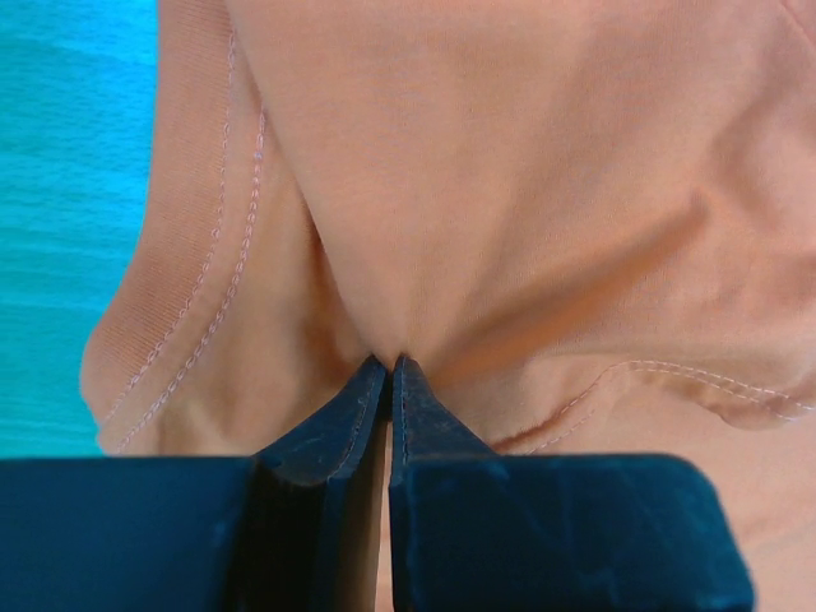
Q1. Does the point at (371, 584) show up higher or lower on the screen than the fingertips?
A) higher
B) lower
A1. B)

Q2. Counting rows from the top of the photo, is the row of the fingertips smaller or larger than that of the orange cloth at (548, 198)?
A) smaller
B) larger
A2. B)

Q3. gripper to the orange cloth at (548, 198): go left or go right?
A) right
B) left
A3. A)

